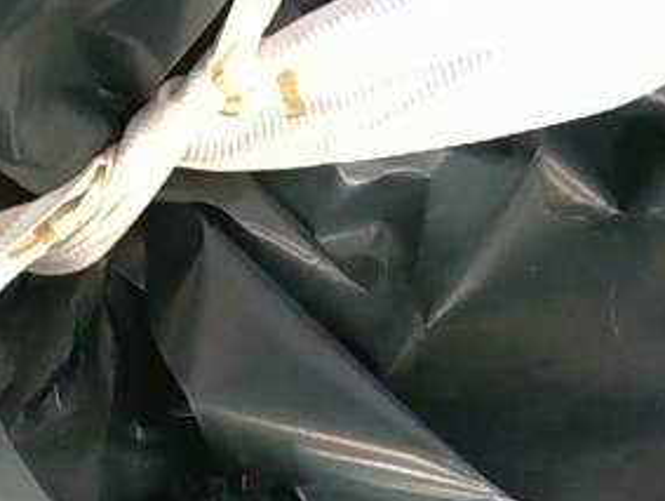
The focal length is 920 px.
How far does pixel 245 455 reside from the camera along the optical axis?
0.113 meters

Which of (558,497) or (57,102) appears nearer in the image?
(57,102)

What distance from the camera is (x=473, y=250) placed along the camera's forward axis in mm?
144

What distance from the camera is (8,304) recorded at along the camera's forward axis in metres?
0.116

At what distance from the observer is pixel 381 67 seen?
0.111 metres

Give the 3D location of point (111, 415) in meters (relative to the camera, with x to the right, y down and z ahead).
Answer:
(-0.029, 0.022, 0.117)

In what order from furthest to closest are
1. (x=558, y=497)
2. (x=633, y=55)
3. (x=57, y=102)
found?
(x=558, y=497) → (x=633, y=55) → (x=57, y=102)

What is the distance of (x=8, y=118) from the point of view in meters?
0.091

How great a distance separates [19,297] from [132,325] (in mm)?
15

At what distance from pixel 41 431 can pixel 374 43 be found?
0.214 feet

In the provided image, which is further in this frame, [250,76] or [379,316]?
[379,316]

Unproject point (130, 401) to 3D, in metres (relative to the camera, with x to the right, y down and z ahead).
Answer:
(-0.027, 0.020, 0.119)

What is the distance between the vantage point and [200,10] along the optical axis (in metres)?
0.099

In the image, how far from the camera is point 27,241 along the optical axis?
0.093m

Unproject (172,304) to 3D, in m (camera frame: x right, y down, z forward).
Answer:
(-0.019, 0.007, 0.110)

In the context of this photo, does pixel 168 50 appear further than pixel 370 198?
No

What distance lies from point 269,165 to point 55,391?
41 mm

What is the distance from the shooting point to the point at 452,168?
0.139 m

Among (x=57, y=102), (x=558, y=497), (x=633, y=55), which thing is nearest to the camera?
(x=57, y=102)

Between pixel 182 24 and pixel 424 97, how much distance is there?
0.030 metres

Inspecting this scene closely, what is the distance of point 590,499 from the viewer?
0.474 feet

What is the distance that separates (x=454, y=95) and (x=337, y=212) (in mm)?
24
